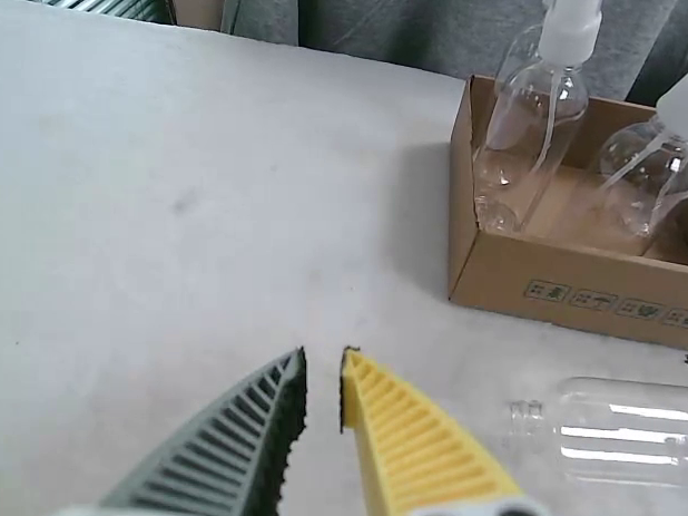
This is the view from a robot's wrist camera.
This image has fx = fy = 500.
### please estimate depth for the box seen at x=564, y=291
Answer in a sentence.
In camera coordinates, the box seen at x=564, y=291 has a depth of 23.6 cm.

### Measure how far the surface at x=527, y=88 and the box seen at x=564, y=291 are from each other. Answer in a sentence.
A string stretched from the surface at x=527, y=88 to the box seen at x=564, y=291 would measure 9.6 cm.

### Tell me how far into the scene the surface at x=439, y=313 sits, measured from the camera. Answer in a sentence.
The distance between the lens and the surface at x=439, y=313 is 25.0 cm.

